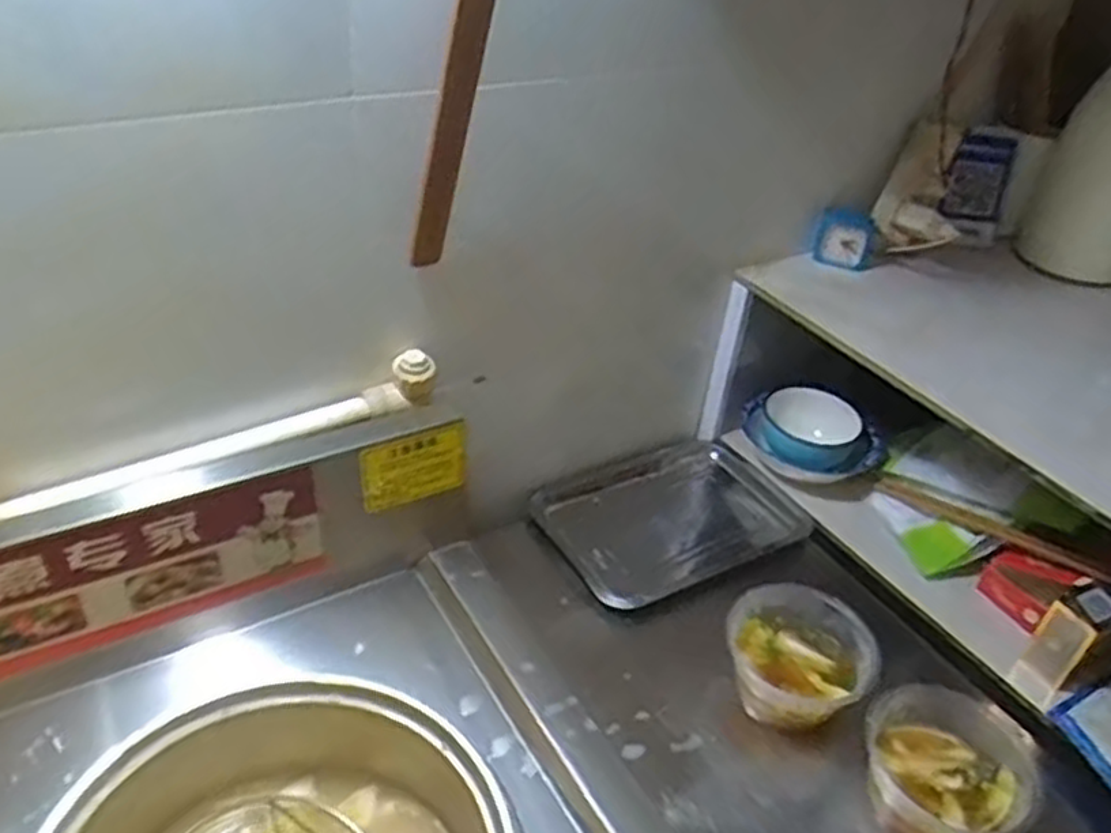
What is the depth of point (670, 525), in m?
1.058
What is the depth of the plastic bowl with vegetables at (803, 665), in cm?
86.3
